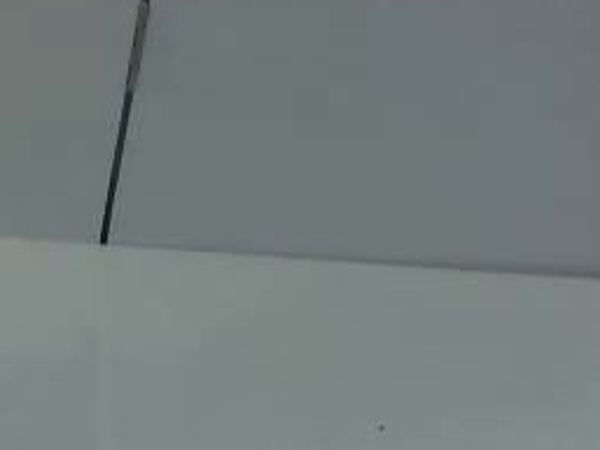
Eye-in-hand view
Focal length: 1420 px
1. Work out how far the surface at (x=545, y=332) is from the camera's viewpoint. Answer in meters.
Approx. 0.770 m.
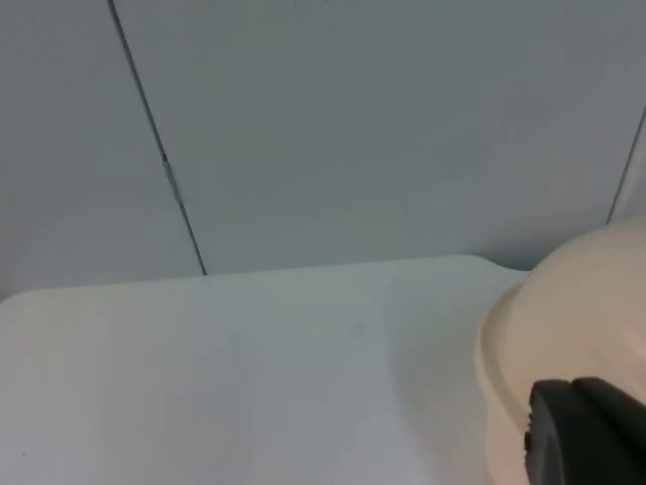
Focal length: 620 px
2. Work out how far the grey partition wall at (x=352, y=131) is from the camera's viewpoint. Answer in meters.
Approx. 0.504 m.
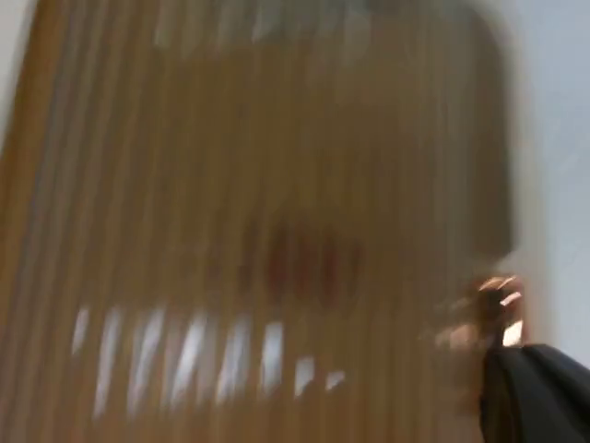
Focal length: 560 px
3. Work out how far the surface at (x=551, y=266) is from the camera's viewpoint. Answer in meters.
Approx. 0.308 m.
